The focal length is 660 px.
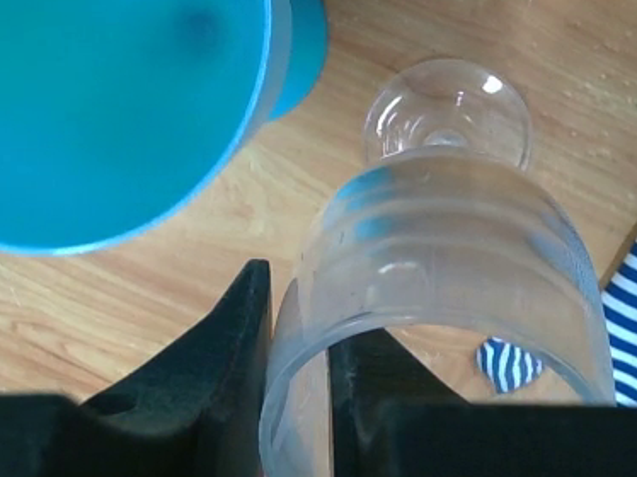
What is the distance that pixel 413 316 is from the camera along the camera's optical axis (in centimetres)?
9.9

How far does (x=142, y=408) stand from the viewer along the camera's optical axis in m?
0.07

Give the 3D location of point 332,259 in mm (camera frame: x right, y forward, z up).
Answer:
(3, 120, -4)

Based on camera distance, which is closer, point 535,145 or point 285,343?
point 285,343

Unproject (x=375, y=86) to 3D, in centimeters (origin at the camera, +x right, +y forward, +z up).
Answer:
(2.3, 26.9, 6.3)

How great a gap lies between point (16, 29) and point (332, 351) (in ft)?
0.39

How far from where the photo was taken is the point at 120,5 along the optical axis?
188mm

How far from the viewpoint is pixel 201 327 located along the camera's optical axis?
0.11 m

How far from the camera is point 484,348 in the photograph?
11.61 inches

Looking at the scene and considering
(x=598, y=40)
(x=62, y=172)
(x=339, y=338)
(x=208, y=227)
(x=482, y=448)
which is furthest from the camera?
(x=208, y=227)

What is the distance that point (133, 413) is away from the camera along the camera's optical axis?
71 mm

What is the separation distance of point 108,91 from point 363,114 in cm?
11.8

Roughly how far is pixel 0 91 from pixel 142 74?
51mm

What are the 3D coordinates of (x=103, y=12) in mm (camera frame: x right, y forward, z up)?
(-61, 184, 64)

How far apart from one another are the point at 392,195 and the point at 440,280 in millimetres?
26

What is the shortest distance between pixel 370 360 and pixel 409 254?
24 mm

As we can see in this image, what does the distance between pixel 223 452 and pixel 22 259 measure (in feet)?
0.87

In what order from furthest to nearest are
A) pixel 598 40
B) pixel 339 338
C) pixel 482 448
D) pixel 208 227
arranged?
pixel 208 227 > pixel 598 40 > pixel 339 338 > pixel 482 448

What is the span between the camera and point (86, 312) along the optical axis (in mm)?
311

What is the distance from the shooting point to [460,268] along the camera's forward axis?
106 mm

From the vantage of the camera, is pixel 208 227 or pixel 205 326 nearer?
pixel 205 326

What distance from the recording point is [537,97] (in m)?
0.26

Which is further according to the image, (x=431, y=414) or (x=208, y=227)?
(x=208, y=227)
